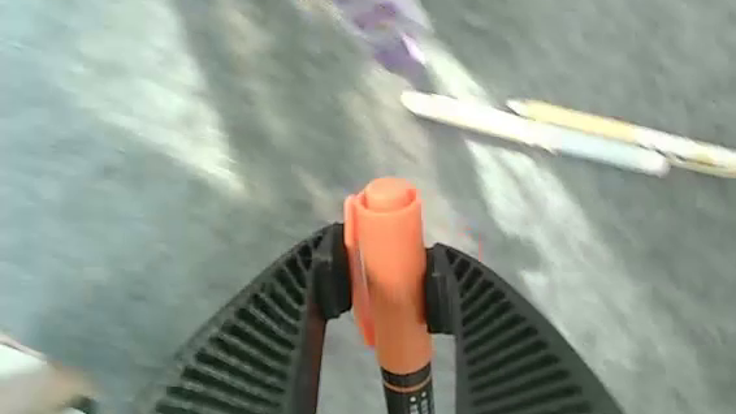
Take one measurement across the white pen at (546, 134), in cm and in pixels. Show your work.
Physical size ≈ 15.2 cm
Opposite edges: (402, 96), (669, 168)
Size in pixels = √((669 − 402)² + (168 − 96)²) = 277 px
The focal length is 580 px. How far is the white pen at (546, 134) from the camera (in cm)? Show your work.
Depth = focal length × physical size / size in pixels = 580 × 15.2 / 277 = 31.8 cm
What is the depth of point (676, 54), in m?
0.34
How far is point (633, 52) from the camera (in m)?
0.34
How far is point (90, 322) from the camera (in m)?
0.31
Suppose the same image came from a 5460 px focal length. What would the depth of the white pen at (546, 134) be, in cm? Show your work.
Depth = focal length × physical size / size in pixels = 5460 × 15.2 / 277 = 299.6 cm
